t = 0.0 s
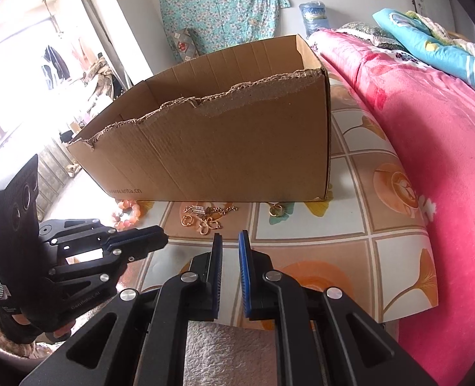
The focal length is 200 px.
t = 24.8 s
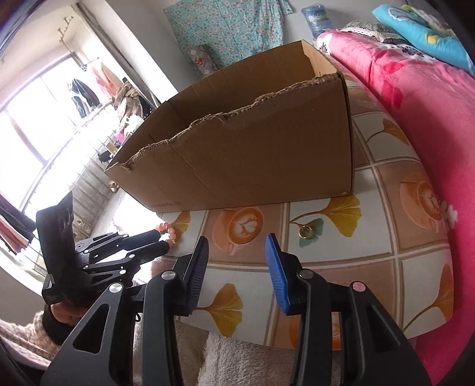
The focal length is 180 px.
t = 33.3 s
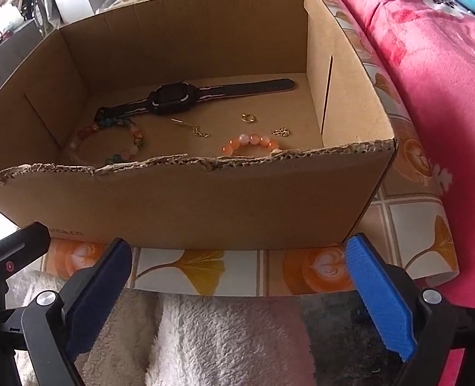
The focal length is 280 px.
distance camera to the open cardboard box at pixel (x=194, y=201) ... 0.14 meters
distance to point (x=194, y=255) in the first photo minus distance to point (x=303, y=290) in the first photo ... 0.10 meters
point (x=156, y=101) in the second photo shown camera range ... 1.70 meters
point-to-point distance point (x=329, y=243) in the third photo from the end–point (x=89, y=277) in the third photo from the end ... 0.18 meters
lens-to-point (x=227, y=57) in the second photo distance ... 1.65 meters
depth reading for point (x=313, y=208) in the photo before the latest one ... 0.16 meters
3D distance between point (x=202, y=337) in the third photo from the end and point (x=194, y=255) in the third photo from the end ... 0.07 meters
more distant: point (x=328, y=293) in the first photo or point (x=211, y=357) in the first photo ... point (x=211, y=357) in the first photo
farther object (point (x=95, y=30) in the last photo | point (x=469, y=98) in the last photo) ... point (x=95, y=30) in the last photo
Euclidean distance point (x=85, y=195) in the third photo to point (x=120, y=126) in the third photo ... 0.18 meters
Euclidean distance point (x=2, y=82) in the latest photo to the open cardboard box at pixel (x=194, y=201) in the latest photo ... 1.67 meters
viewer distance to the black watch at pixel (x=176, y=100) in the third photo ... 0.28 meters
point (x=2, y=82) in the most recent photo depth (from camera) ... 1.04 meters
